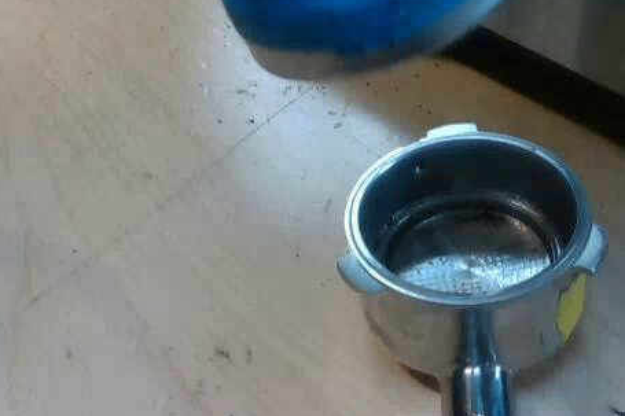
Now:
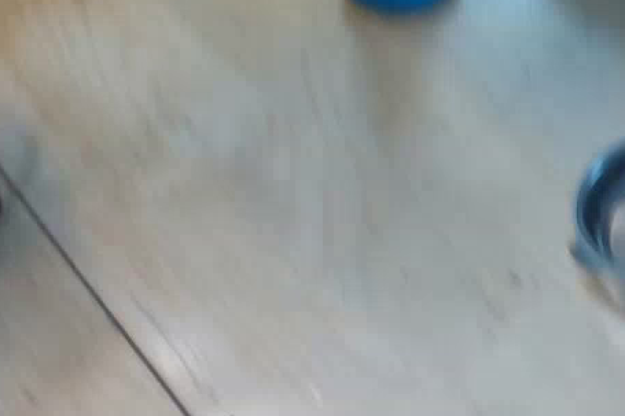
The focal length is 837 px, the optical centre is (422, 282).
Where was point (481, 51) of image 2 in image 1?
[217, 114]
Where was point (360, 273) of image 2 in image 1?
[22, 358]
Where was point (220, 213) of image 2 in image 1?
out of view
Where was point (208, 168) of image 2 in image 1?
out of view
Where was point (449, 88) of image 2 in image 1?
[175, 149]
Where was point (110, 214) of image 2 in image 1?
out of view
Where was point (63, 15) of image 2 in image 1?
out of view
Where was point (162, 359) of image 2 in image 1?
out of view
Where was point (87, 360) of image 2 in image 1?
out of view
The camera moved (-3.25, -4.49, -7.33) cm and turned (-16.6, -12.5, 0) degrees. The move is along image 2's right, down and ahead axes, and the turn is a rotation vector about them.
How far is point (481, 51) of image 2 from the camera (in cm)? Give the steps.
Same point in image 1: (217, 114)
Lens distortion: small
With the camera's turn undone = (217, 114) rotated by (16.6, 12.5, 0) degrees = (393, -153)
Disparity in y = -153 - 51 = -204 px
Pixels from centre = -153 - 282 = -435 px
Depth = (focal length * move down - pixels from centre * move ahead) / disparity = (837 * (-4.49) - (-435) * (-7.33)) / (-204) = (-3758.13 - 3188.55) / (-204) = -6946.68 / (-204) = 34.1 cm
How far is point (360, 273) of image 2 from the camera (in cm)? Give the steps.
Same point in image 1: (22, 358)
Lens distortion: small
With the camera's turn undone = (22, 358) rotated by (16.6, 12.5, 0) degrees = (225, 116)
Disparity in y = 116 - 273 = -157 px
Pixels from centre = 116 - 282 = -166 px
Depth = (focal length * move down - pixels from centre * move ahead) / disparity = (837 * (-4.49) - (-166) * (-7.33)) / (-157) = (-3758.13 - 1216.78) / (-157) = -4974.91 / (-157) = 31.7 cm
